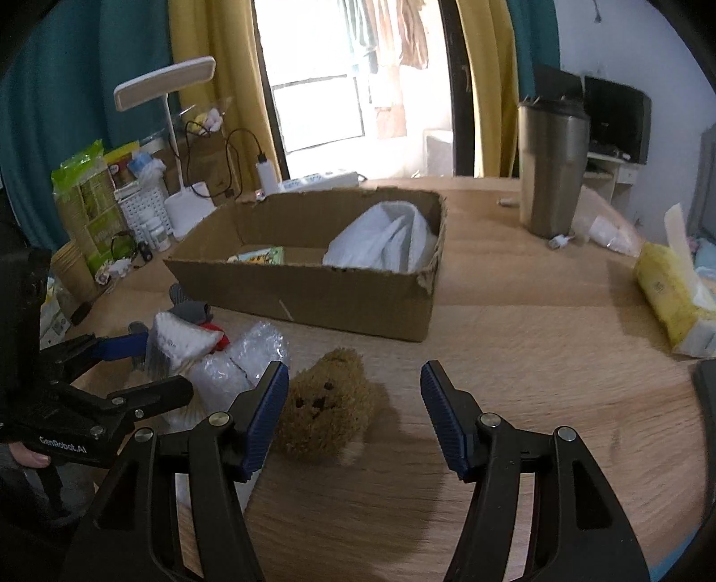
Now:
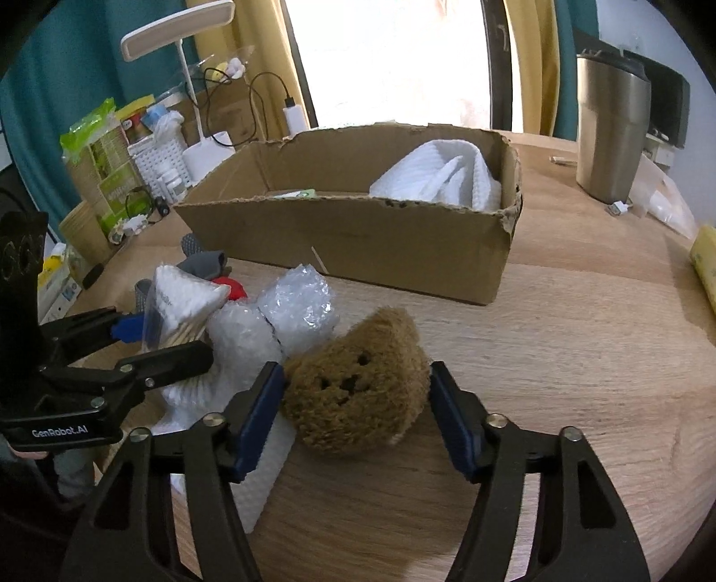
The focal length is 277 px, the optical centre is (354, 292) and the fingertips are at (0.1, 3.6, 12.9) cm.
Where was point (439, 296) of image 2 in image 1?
[383, 336]
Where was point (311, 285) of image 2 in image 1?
[272, 338]
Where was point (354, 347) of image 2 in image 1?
[320, 376]
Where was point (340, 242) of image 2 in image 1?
[301, 297]
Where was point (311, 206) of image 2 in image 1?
[277, 270]
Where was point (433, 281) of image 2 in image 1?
[376, 326]
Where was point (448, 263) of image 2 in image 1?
[384, 311]
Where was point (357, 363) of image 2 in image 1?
[324, 388]
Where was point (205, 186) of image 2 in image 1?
[188, 242]
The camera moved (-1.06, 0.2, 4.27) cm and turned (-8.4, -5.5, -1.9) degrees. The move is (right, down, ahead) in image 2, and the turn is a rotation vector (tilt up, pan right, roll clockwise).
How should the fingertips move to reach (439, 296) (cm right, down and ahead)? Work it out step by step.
In image 1: (383, 336)
Lens distortion: too large to triangulate
Estimated depth ≈ 16.1 cm
Right of the camera ≈ 5.2 cm
Down from the camera ≈ 0.2 cm
From the fingertips = (right, down, depth) − fingertips = (5.2, 0.2, 16.1) − (0.1, 3.6, 12.9) = (5.1, -3.4, 3.2) cm
If I closed now, would that point be between the fingertips? no
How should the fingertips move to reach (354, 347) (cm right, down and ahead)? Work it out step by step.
In image 1: (320, 376)
Lens distortion: too large to triangulate
Estimated depth ≈ 11.3 cm
Right of the camera = (x − centre x) × depth ÷ focal length = (354 − 354) × 11.3 ÷ 277 = 0.0 cm
Down from the camera = (y − centre y) × depth ÷ focal length = (347 − 292) × 11.3 ÷ 277 = 2.2 cm
From the fingertips = (right, down, depth) − fingertips = (0.0, 2.2, 11.3) − (0.1, 3.6, 12.9) = (-0.1, -1.4, -1.6) cm
If I closed now, would that point be between the fingertips? maybe
